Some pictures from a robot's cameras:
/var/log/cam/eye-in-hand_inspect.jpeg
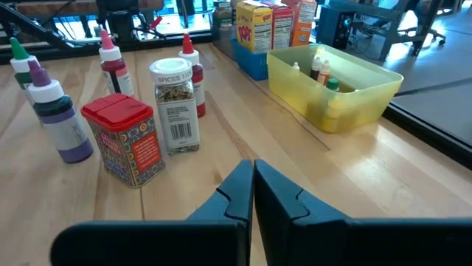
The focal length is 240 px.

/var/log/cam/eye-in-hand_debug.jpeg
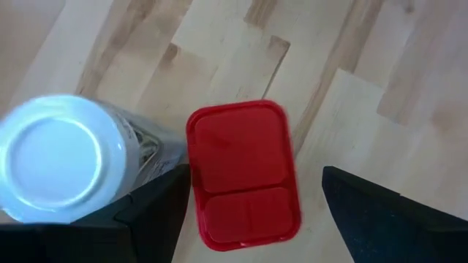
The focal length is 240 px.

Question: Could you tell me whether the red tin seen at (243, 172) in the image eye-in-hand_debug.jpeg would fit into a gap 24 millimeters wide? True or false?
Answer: false

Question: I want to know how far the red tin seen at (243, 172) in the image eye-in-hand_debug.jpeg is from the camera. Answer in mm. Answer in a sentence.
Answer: From the lens, the red tin seen at (243, 172) in the image eye-in-hand_debug.jpeg is about 105 millimeters away.

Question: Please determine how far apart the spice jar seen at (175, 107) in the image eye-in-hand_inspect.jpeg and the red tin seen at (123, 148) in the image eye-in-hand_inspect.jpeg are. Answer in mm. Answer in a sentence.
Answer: Measured in 3D, the distance from the spice jar seen at (175, 107) in the image eye-in-hand_inspect.jpeg to the red tin seen at (123, 148) in the image eye-in-hand_inspect.jpeg is 69 millimeters.

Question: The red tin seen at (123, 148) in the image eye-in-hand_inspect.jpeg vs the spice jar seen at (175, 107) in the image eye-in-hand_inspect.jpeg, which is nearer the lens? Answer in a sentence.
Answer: Between the red tin seen at (123, 148) in the image eye-in-hand_inspect.jpeg and the spice jar seen at (175, 107) in the image eye-in-hand_inspect.jpeg, the one more in the foreground is the red tin.

